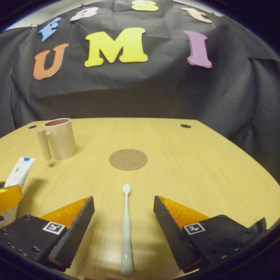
<question>Distance from the toothbrush near (126, 229) to the coaster near (128, 159), in inches? Tell me briefly.</question>
<answer>The distance separating the coaster near (128, 159) and the toothbrush near (126, 229) is roughly 7.6 in.</answer>
<question>How far does pixel (164, 147) lie from the point of view of this shot, in inches? Tell me briefly.</question>
<answer>The depth of pixel (164, 147) is 14.6 in.</answer>
<question>distance camera the toothbrush near (126, 229)
Use inches. Tell me briefly.</question>
<answer>The toothbrush near (126, 229) has a depth from the camera of 5.0 in.</answer>
<question>Let me know the depth of pixel (125, 221). Use inches. Tell me briefly.</question>
<answer>From where the picture was taken, pixel (125, 221) is about 5.4 in away.</answer>
